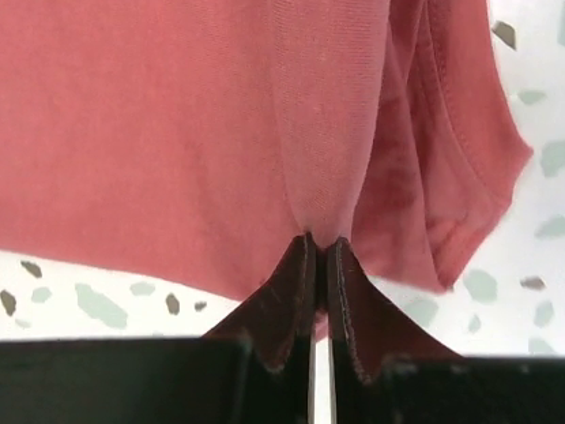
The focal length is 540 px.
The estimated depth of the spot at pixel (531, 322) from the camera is 0.21 m.
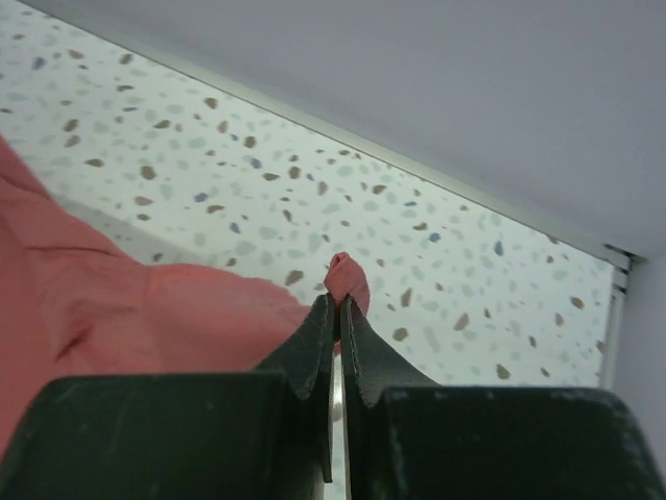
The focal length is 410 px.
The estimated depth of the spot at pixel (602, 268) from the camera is 0.56 m.
